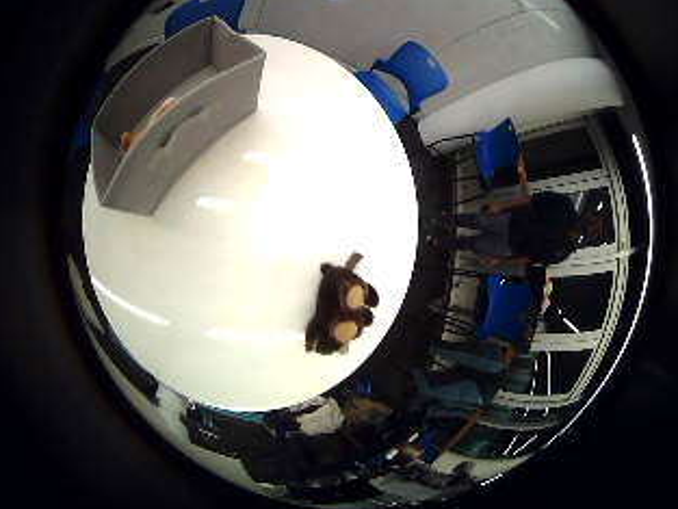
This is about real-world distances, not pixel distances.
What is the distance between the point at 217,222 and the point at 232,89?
0.23 m

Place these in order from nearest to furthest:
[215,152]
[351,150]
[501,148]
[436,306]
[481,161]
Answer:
1. [215,152]
2. [351,150]
3. [501,148]
4. [481,161]
5. [436,306]

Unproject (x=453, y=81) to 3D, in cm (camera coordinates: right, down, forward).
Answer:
(111.3, -162.7, 73.6)

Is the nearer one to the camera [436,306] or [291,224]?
[291,224]

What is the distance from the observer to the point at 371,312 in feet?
1.29

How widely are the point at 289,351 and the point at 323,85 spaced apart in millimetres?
697

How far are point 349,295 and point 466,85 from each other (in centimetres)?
212.5

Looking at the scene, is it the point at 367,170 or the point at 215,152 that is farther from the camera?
the point at 367,170

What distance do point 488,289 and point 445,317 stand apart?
0.91 m

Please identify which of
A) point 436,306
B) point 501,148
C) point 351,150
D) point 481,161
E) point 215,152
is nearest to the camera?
point 215,152

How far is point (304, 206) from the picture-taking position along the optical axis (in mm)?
336

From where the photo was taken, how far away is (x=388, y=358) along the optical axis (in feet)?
5.23

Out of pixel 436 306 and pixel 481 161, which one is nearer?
pixel 481 161

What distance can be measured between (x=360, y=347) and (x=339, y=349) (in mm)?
148

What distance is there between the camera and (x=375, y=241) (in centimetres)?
42.6

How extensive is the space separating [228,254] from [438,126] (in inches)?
85.64

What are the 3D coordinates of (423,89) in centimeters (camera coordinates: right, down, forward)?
(56.7, -109.5, 64.6)

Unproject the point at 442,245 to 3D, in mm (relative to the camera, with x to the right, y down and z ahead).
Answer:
(1085, -47, 1526)

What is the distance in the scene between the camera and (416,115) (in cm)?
142.0

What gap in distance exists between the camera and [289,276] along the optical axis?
13.38 inches

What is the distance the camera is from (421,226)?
166.8 cm

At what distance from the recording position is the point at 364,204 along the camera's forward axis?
400mm

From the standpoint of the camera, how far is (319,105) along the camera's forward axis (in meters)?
0.31
